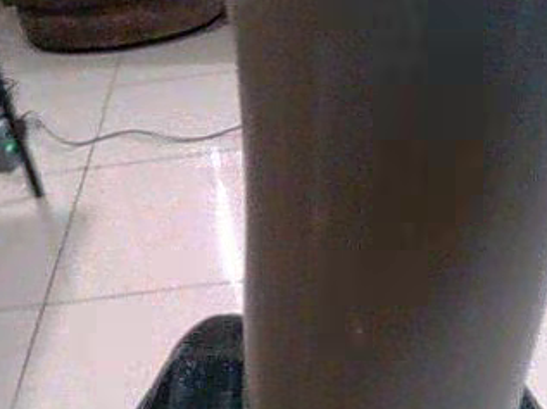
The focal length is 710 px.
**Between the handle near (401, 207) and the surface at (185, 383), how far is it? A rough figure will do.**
3cm

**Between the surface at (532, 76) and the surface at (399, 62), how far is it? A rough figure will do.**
1cm

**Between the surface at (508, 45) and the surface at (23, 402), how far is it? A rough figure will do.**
110cm

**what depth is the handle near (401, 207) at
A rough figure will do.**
5cm

